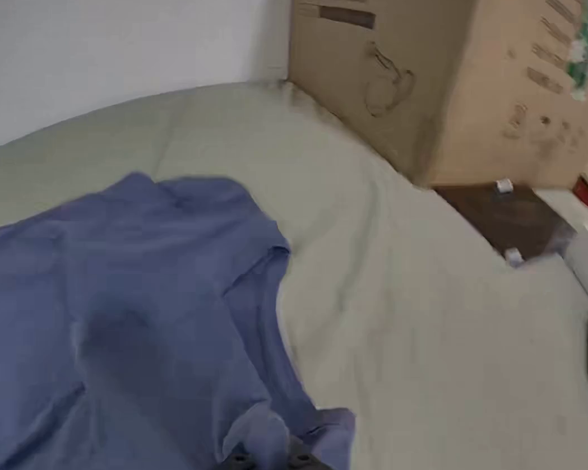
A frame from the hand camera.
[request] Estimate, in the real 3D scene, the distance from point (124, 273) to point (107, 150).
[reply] about 33.8 centimetres
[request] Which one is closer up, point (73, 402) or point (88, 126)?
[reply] point (73, 402)
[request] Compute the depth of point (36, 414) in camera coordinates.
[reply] about 14.4 centimetres
